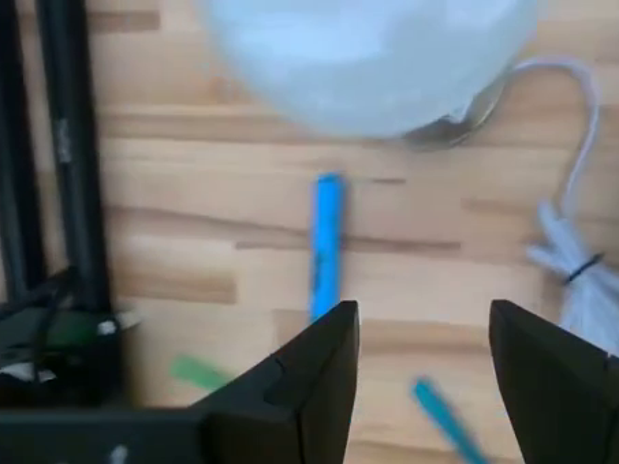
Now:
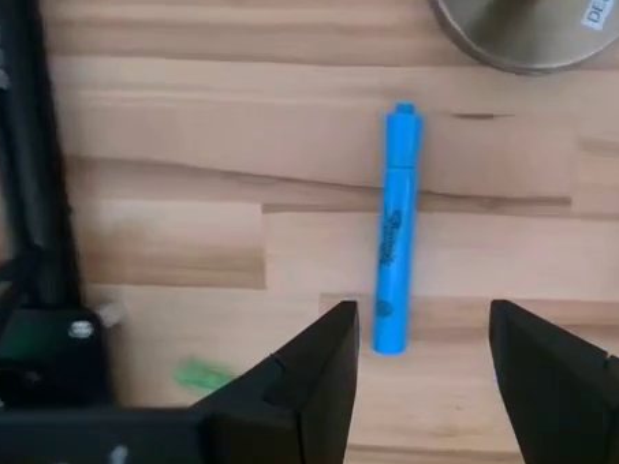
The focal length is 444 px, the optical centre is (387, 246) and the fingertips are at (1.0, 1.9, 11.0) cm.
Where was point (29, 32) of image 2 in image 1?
[86, 124]
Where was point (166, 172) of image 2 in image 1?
[171, 218]
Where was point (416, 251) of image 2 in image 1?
[342, 280]
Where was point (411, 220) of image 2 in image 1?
[336, 257]
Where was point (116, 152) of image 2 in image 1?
[138, 203]
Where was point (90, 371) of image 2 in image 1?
[111, 360]
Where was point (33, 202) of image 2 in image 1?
[81, 235]
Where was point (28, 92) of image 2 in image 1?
[83, 161]
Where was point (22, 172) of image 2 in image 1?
[76, 215]
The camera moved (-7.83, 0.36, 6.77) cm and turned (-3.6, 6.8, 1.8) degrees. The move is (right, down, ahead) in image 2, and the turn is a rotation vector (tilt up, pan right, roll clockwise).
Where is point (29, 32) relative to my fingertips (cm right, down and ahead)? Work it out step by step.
In image 1: (86, 124)
Lens distortion: small
Without the rotation = (86, 124) rotated by (3.6, -6.8, -1.8) degrees = (-10, 91)
Parallax in y = 91 - 32 = 59 px
Pixels from centre = 91 - 246 = -155 px
Depth = (focal length · move down - pixels from centre · move ahead) / parallax = (444 · 0.36 - (-155) · 6.77) / 59 = (159.84 - (-1049.35)) / 59 = 1209.19 / 59 = 20.5 cm
Right of the camera ≈ -16.8 cm
Down from the camera ≈ -10.1 cm
Offset = (right, down, depth) - fingertips = (-16.8, -10.1, 20.5) - (1.0, 1.9, 11.0) = (-17.8, -12.0, 9.5) cm
Between the fingers? no
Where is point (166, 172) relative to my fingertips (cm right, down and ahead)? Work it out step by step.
In image 1: (171, 218)
Lens distortion: small
Without the rotation = (171, 218) rotated by (3.6, -6.8, -1.8) degrees = (99, 195)
Parallax in x = 99 - 166 = -67 px
Pixels from centre = 99 - 387 = -288 px
Depth = (focal length · move right - pixels from centre · move ahead) / parallax = (444 · (-7.83) - (-288) · 6.77) / (-67) = (-3476.52 - (-1949.76)) / (-67) = -1526.76 / (-67) = 22.8 cm
Right of the camera ≈ -11.5 cm
Down from the camera ≈ -3.8 cm
Offset = (right, down, depth) - fingertips = (-11.5, -3.8, 22.8) - (1.0, 1.9, 11.0) = (-12.5, -5.7, 11.8) cm
Between the fingers? no
